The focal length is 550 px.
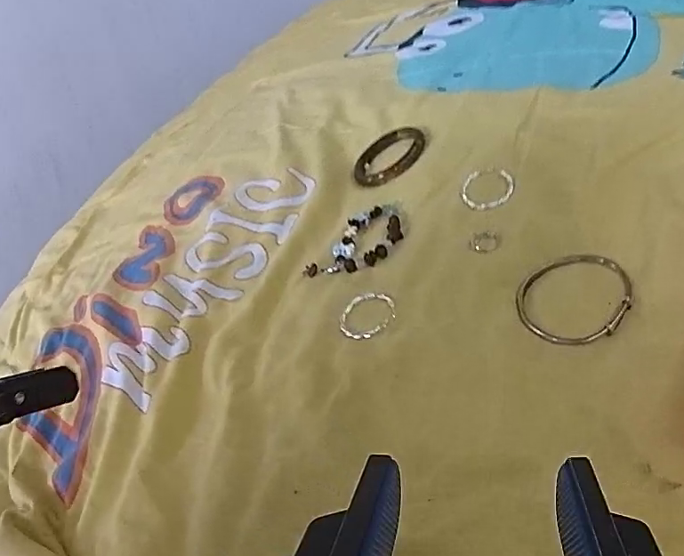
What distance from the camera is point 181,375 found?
1.299 feet

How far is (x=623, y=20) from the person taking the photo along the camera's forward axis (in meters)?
0.539

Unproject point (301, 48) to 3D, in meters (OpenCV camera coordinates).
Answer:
(-0.092, -0.416, 0.945)

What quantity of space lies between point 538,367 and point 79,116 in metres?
1.660

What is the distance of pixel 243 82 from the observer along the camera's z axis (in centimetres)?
96.6

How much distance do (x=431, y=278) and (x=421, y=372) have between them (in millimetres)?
78

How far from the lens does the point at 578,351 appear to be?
0.269 metres

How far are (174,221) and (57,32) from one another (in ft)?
4.201

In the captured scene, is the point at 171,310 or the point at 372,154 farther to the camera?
the point at 372,154

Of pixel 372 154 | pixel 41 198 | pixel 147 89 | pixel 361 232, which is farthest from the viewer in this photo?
pixel 147 89

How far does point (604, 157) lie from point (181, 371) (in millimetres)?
353

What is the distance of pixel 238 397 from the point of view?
0.358 meters

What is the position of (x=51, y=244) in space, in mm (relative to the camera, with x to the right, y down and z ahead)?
(-507, -68, 852)

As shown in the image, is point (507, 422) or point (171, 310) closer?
point (507, 422)

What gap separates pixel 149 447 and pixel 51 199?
1.404m

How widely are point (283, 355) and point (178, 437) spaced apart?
0.093m

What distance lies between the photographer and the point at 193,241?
548 millimetres

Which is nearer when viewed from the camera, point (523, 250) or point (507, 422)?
point (507, 422)

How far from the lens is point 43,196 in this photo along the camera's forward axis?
4.798ft

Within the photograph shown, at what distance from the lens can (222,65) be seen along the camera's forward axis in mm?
1927

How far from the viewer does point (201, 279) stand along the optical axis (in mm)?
482

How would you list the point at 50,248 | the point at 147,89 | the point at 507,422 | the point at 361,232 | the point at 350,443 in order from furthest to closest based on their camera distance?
1. the point at 147,89
2. the point at 50,248
3. the point at 361,232
4. the point at 350,443
5. the point at 507,422

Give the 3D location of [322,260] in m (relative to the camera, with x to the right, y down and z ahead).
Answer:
(-0.016, -0.014, 0.437)
